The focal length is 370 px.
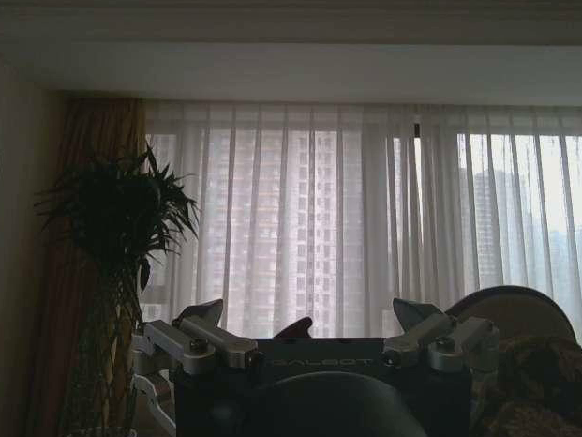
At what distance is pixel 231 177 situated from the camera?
260.8cm

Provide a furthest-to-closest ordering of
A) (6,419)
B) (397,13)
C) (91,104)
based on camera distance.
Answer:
(91,104) > (6,419) > (397,13)

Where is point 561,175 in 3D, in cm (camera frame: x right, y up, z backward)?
(192.7, 30.3, -261.6)

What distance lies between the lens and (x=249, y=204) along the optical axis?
257.7 centimetres

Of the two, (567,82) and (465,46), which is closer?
(465,46)

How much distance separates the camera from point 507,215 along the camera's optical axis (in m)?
2.580

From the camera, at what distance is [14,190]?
2108mm

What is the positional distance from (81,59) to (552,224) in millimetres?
3157

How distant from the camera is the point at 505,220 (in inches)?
101.33

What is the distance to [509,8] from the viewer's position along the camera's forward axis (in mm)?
1800

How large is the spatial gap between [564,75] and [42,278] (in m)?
3.376

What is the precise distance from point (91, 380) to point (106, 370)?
0.793 ft

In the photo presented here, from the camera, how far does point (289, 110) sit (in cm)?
269.1

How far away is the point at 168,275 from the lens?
2520mm

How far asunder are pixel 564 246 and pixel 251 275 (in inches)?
84.97

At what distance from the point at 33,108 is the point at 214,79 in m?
1.111

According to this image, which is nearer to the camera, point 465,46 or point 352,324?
point 465,46

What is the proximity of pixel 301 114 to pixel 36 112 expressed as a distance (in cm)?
169.8

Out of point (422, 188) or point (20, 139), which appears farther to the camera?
point (422, 188)

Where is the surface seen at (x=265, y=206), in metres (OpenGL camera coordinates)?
(-0.175, 0.082, -2.575)

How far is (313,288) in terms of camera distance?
8.139ft

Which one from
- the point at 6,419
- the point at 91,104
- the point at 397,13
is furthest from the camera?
the point at 91,104

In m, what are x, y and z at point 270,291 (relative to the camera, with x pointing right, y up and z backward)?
(-0.137, -0.486, -2.477)
